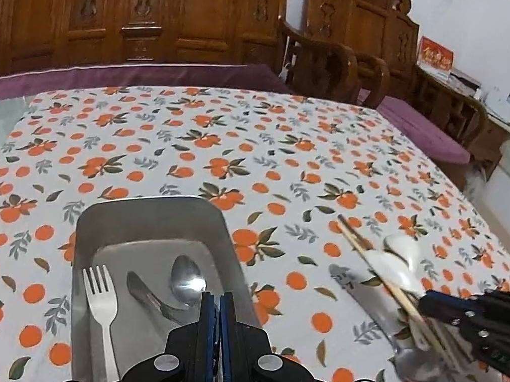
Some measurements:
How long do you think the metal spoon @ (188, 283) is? 4.1 centimeters.
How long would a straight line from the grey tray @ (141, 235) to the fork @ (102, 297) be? 7.5 centimeters.
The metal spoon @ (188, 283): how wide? 2.8 centimeters.
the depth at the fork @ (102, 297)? 23.3 centimeters.
